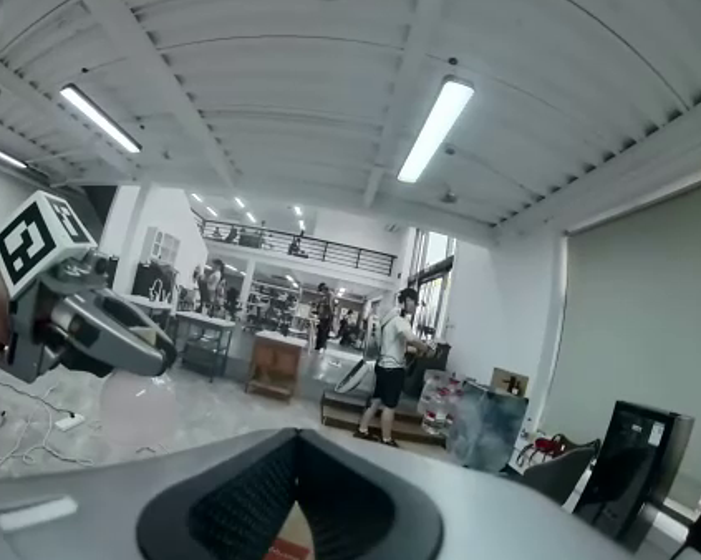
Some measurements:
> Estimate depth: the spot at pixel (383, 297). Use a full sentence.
The spot at pixel (383, 297) is at a depth of 230.6in.
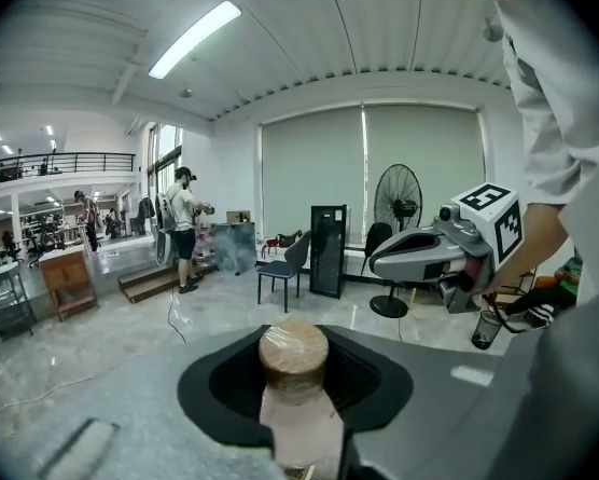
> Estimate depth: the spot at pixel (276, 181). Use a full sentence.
The spot at pixel (276, 181) is at a depth of 104.9in.
